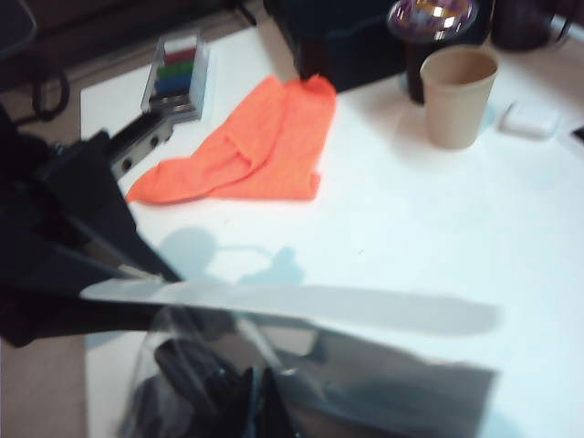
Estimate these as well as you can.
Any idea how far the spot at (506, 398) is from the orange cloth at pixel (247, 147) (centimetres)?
Approx. 38.2cm.
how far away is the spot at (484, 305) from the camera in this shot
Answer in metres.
Approx. 0.356m.
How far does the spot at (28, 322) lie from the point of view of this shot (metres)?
Approx. 0.169m.
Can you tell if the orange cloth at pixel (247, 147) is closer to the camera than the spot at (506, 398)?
Nope.
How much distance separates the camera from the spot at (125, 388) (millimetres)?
Approx. 374mm.
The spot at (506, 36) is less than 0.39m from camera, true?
Nope.
